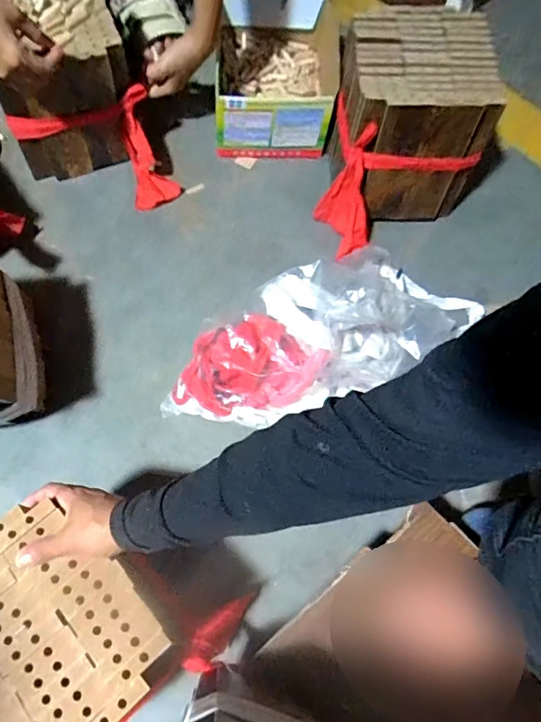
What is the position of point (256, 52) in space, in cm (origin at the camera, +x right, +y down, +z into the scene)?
(-3.5, -56.2, 92.9)

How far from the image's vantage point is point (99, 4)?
71.5cm

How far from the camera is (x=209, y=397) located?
2.005ft

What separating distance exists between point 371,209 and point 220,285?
276 mm

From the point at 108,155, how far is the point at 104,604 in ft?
2.388

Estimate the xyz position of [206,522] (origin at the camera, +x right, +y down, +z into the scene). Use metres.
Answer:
(-0.056, 0.138, 0.376)

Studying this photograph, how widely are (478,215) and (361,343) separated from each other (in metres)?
0.395

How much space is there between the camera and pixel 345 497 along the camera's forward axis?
340 mm

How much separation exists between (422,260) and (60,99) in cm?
61.4

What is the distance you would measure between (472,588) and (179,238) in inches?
24.82

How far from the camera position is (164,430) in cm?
65.8

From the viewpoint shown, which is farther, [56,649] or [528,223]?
[528,223]

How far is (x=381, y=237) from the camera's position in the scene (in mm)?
817

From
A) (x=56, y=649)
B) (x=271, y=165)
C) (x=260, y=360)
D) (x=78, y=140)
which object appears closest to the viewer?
(x=56, y=649)

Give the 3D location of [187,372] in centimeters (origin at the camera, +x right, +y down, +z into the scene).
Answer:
(-11.5, 1.7, 61.4)

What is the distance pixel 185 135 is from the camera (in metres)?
0.854

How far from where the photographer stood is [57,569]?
0.392 meters

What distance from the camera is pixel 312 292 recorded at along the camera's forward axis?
64.7 centimetres

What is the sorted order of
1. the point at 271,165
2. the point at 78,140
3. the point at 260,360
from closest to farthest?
the point at 260,360, the point at 78,140, the point at 271,165

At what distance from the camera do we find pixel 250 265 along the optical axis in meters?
0.774

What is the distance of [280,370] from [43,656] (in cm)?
40.1

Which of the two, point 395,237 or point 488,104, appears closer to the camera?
point 488,104

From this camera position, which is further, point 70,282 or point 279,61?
point 279,61
